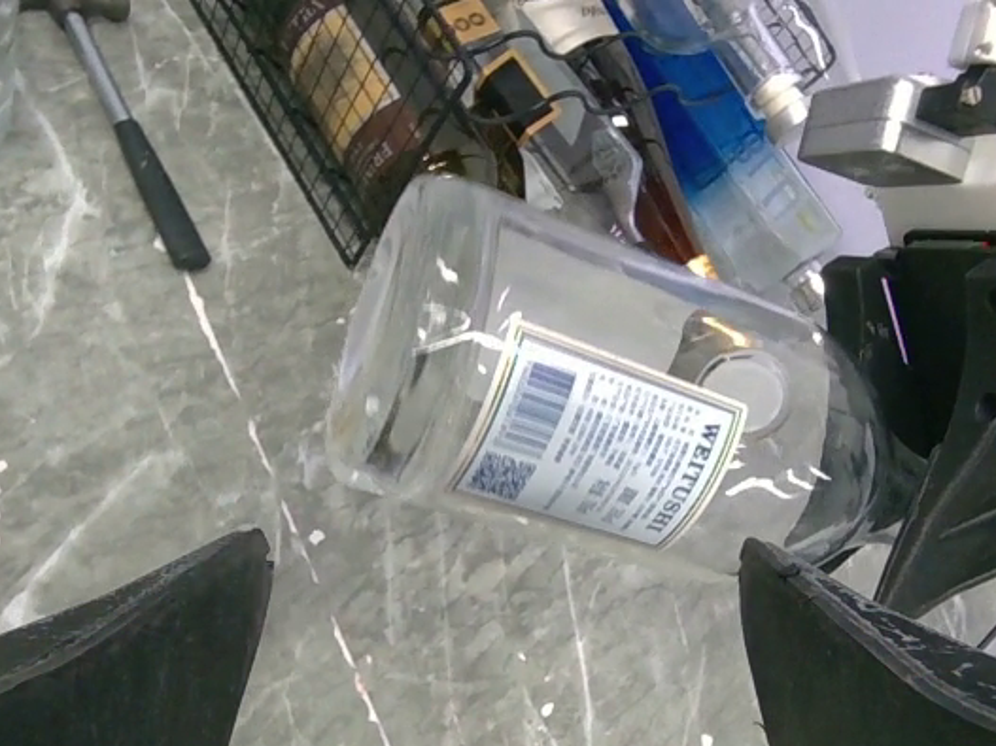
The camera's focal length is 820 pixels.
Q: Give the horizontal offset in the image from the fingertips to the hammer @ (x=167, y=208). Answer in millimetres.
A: 172 mm to the left
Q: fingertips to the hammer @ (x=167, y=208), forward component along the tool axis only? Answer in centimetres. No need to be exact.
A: 26 cm
